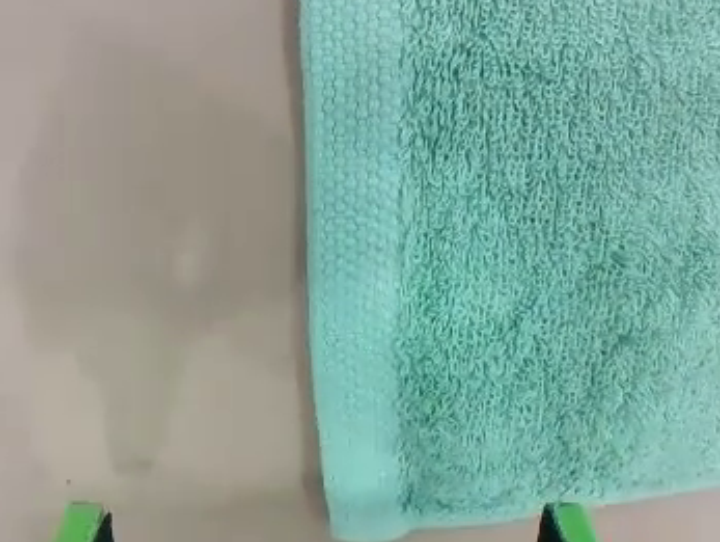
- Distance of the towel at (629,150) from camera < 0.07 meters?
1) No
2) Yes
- 1) No
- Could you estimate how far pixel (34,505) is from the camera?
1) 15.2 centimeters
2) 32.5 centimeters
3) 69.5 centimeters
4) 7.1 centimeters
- 1) 15.2 centimeters
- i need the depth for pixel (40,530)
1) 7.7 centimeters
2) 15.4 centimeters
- 2) 15.4 centimeters
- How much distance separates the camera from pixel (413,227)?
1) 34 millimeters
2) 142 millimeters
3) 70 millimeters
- 2) 142 millimeters
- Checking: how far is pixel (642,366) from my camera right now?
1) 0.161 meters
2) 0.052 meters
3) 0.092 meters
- 1) 0.161 meters
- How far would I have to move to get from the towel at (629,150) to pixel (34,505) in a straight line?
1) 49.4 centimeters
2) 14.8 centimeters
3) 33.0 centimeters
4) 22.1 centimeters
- 2) 14.8 centimeters
